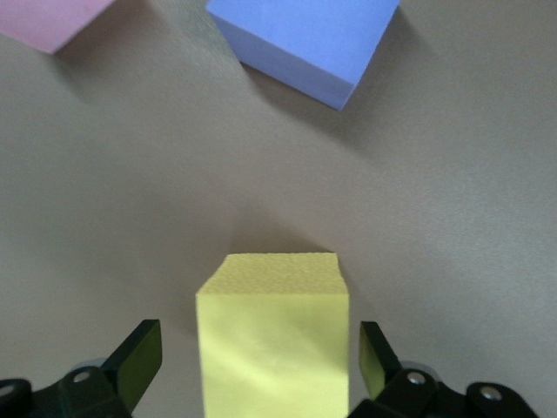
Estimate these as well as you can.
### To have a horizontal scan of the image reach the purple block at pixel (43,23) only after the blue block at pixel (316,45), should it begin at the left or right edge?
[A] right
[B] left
[A] right

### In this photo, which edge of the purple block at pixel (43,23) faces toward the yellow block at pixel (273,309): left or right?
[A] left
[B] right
[B] right

